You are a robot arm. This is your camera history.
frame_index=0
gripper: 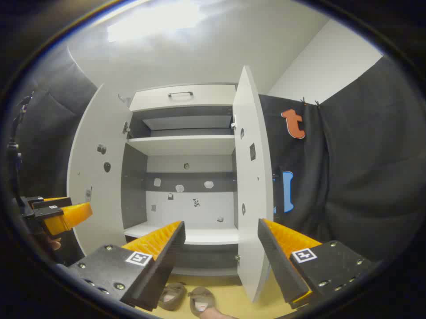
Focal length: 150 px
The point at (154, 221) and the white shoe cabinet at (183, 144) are 522 mm apart.
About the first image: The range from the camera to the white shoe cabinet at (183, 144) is 606 mm.
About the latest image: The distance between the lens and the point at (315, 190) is 775 mm.
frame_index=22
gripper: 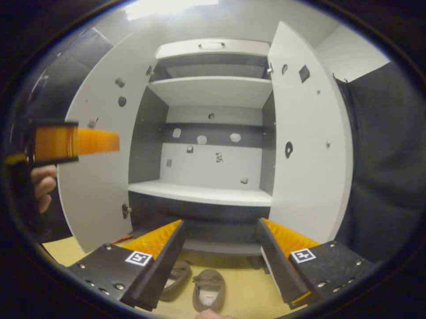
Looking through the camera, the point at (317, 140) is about 172 mm away.
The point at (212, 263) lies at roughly 432 mm from the camera.
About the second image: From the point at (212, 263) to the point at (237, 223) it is 242 mm.
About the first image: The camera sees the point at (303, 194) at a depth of 787 mm.
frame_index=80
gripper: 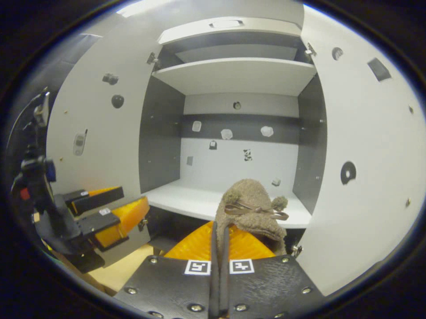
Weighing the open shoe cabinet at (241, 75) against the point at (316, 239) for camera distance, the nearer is the point at (316, 239).
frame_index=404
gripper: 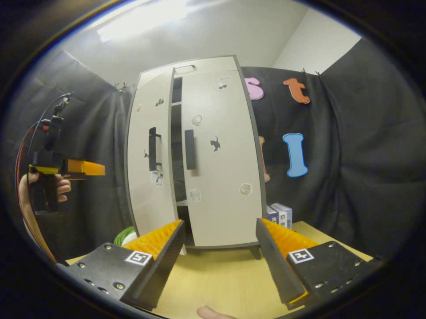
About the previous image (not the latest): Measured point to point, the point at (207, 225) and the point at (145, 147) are 364 mm apart.
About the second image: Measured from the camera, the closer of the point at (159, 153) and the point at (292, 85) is the point at (292, 85).
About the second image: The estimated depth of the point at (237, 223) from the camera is 588 mm.
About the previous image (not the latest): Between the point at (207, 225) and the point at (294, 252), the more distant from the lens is the point at (294, 252).
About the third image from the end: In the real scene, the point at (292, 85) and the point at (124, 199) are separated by 601 mm, point to point.
